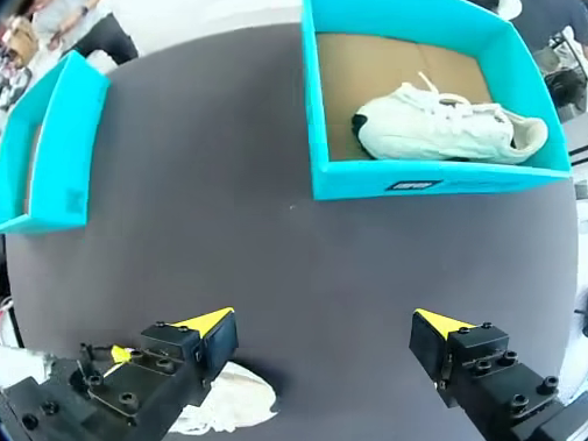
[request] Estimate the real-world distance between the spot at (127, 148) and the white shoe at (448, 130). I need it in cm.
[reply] 47.1
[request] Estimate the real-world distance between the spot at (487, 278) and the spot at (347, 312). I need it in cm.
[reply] 24.2
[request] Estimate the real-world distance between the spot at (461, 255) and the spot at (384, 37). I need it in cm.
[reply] 39.4
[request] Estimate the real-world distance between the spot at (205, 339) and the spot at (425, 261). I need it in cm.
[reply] 31.3
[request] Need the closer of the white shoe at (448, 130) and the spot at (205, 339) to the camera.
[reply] spot at (205, 339)
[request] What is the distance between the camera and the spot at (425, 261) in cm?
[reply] 30.5
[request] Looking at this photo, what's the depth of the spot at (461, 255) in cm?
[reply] 30.3
